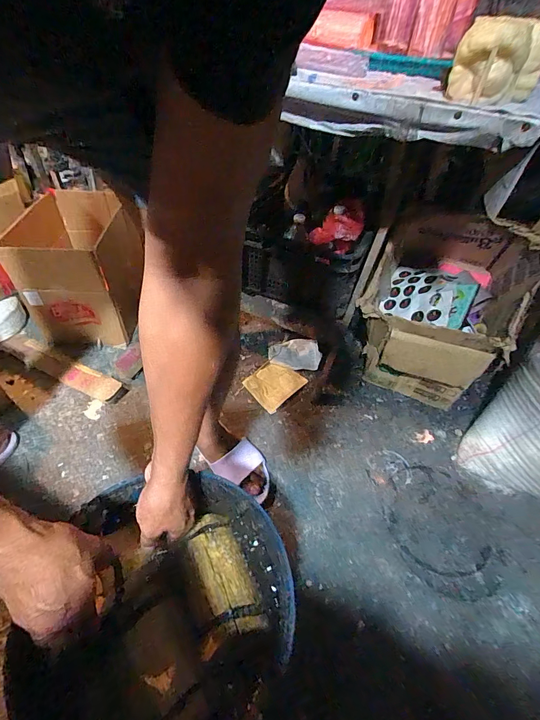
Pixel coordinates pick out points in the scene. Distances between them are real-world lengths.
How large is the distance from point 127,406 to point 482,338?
88.5 centimetres

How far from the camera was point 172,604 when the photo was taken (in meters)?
0.452

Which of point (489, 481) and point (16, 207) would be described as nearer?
point (489, 481)

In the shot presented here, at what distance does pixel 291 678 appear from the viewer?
1.742ft

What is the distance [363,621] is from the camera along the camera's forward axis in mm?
646

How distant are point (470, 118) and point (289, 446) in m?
0.712

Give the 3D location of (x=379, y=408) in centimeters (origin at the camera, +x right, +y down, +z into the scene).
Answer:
(31.3, 13.8, 99.4)

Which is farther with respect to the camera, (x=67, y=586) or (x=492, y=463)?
(x=492, y=463)

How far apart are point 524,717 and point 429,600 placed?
0.620ft

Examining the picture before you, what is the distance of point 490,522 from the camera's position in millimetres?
800

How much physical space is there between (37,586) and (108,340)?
2.680ft

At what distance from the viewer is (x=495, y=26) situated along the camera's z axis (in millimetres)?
419

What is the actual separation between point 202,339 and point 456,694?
0.733 meters

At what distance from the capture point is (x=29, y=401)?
90.4 cm

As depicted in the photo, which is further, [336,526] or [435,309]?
[435,309]

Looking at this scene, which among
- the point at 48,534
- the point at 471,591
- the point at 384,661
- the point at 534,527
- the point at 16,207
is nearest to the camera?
the point at 48,534

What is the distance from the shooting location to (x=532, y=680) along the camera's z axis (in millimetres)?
611

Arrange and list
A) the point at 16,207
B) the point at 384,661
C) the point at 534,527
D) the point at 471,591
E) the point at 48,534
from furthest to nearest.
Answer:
the point at 16,207 → the point at 534,527 → the point at 471,591 → the point at 384,661 → the point at 48,534

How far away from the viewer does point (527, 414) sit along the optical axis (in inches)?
33.76

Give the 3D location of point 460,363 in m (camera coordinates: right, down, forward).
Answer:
(0.452, 0.008, 0.830)

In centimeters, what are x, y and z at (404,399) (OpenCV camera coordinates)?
(39.0, 11.5, 101.2)

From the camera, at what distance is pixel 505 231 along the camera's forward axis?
874 mm

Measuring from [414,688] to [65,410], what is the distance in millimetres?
930
